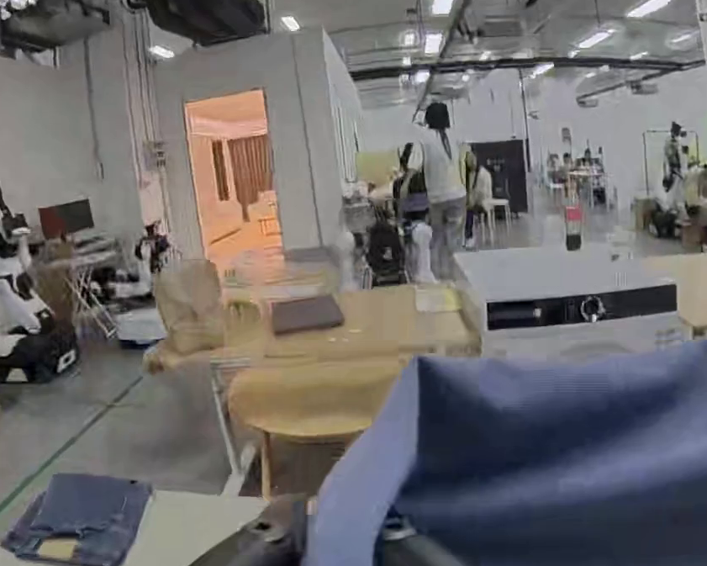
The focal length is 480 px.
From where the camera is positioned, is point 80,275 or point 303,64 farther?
point 303,64

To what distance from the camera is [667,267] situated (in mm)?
1637

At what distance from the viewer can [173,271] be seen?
1.339 m

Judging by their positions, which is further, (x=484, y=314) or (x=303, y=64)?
(x=303, y=64)

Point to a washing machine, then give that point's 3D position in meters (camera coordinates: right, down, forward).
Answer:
[577, 314], at (0.586, 0.080, 1.170)

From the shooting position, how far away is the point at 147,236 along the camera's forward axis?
338.7 centimetres

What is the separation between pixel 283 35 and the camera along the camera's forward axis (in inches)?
217.86

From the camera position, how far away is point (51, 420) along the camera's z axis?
2.357m

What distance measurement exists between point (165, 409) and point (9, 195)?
11.021 ft

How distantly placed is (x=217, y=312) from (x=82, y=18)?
483.7 centimetres

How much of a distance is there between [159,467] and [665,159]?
21.677 ft

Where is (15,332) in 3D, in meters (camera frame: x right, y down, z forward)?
(-2.543, 0.374, 3.009)

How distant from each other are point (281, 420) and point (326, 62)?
5.345 meters

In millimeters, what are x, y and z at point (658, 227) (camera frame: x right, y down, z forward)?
(4024, -730, 5498)

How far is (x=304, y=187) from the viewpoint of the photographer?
236.34 inches

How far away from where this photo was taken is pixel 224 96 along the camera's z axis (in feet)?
18.706

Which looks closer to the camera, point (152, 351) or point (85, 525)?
point (85, 525)

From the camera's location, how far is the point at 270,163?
6000mm

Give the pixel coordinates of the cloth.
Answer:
[647, 480]
